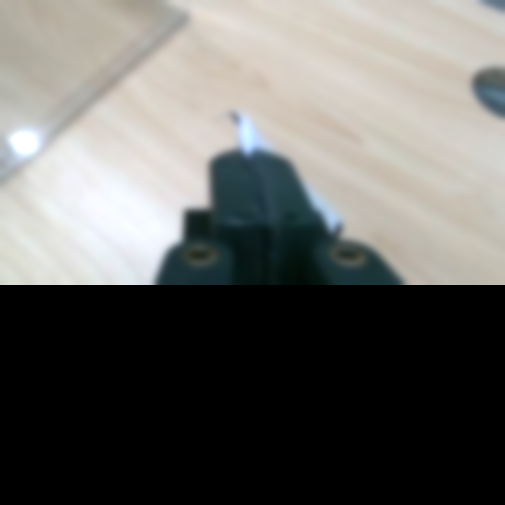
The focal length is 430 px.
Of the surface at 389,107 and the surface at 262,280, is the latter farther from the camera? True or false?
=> False
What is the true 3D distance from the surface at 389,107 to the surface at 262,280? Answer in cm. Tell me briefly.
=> Straight line: 23.9 cm.
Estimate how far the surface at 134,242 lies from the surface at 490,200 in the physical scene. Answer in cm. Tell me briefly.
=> Looks like 20.9 cm.
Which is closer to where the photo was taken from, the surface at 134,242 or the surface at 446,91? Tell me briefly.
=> The surface at 134,242, it seems.
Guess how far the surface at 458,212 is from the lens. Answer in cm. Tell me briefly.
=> Roughly 26.1 cm from the viewpoint.
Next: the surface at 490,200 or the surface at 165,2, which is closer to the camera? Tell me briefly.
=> the surface at 490,200
